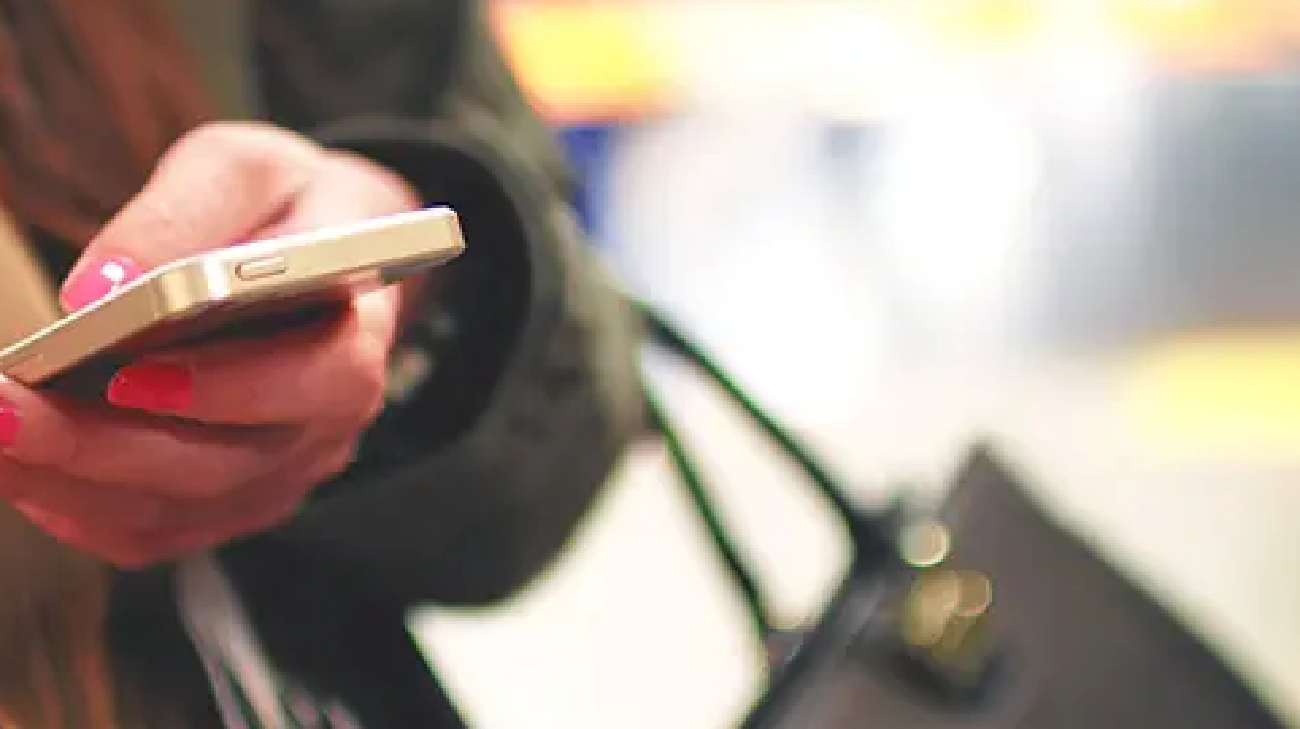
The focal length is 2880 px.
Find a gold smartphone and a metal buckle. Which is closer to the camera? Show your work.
Gold smartphone: pixel (214, 301), depth: about 50.2 cm
Metal buckle: pixel (944, 614), depth: about 76.3 cm
Comparison: 50.2 < 76.3
Closer: gold smartphone
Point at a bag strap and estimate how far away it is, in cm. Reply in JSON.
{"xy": [790, 446], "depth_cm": 77.8}
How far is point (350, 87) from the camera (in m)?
0.779
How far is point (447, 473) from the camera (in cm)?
66.8
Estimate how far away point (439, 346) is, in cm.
69.3
